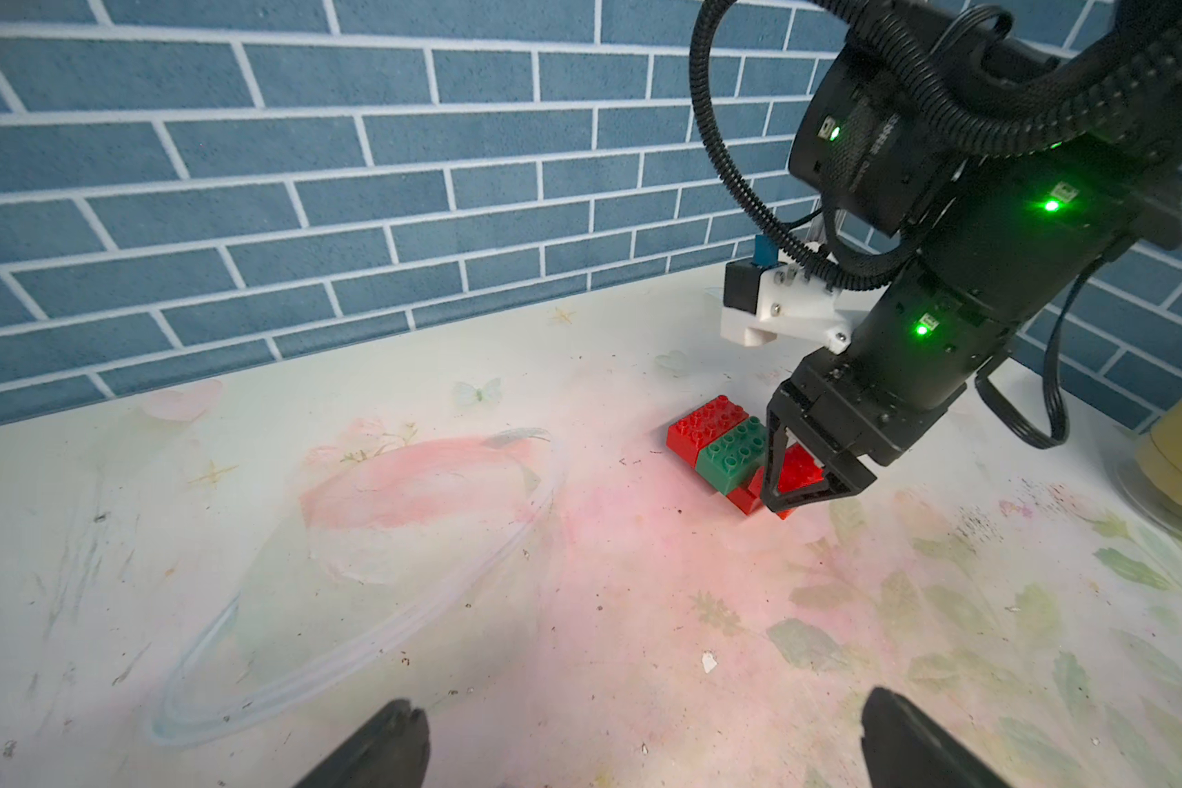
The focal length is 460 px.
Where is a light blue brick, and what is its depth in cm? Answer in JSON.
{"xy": [150, 78], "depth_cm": 29.7}
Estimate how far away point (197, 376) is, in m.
0.411
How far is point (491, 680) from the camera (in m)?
0.260
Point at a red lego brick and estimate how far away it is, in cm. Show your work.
Location: (720, 415)
Endpoints: (675, 452), (730, 402)
Apparent size = √((730 − 675)² + (452 − 402)²) = 74 px
Actual size ≈ 6.2 cm
Distance from the camera = focal length × actual size / apparent size = 460 × 6.2 / 74 = 38.5 cm
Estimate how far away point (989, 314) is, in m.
0.189
